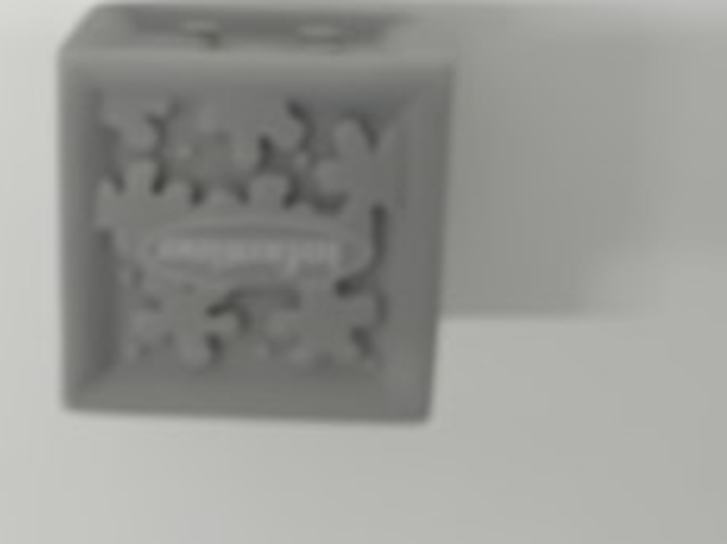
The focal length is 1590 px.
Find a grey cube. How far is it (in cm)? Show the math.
Location: (253, 146)
Endpoints: (62, 202), (443, 215)
Size in the image = √((443 - 62)² + (215 - 202)²) = 381 px
Real size ≈ 5.4 cm
Depth = focal length × real size / size in the image = 1590 × 5.4 / 381 = 22.5 cm
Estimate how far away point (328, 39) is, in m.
0.255
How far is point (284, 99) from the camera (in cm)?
22.0
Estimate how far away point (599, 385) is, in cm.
28.5
